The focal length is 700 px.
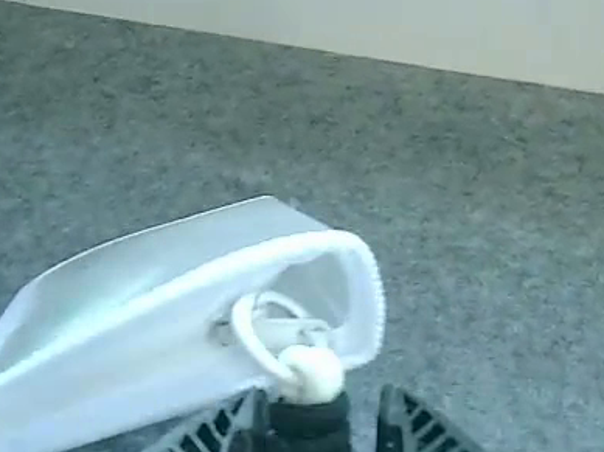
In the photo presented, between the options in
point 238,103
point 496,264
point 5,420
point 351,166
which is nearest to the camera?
point 5,420

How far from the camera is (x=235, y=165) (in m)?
0.39

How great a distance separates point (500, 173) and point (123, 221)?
0.663ft

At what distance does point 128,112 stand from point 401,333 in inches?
8.47

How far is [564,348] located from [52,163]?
0.28 metres

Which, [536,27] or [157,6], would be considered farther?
[157,6]

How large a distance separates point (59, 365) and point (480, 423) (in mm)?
192

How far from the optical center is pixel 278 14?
1.490 ft

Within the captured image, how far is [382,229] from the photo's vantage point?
35.5 cm

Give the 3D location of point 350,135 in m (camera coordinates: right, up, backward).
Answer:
(0.028, 0.051, -0.403)

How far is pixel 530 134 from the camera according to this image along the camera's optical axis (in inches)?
15.85

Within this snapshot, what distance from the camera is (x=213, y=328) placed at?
143mm

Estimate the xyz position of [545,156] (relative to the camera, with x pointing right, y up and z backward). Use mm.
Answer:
(136, 39, -390)

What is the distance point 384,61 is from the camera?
453mm

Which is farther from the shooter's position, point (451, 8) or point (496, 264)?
point (451, 8)

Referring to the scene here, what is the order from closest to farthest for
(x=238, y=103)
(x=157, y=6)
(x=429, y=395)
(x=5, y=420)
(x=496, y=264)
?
(x=5, y=420) → (x=429, y=395) → (x=496, y=264) → (x=238, y=103) → (x=157, y=6)

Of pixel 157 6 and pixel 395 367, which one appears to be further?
pixel 157 6

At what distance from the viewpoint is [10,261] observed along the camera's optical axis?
0.34 metres

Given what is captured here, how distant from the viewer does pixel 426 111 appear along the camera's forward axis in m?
0.42

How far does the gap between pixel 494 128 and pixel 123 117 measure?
21.5 cm

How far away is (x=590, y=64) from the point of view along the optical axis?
417 millimetres

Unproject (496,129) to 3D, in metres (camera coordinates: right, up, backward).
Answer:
(0.112, 0.055, -0.405)

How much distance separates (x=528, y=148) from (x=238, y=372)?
29.8 cm
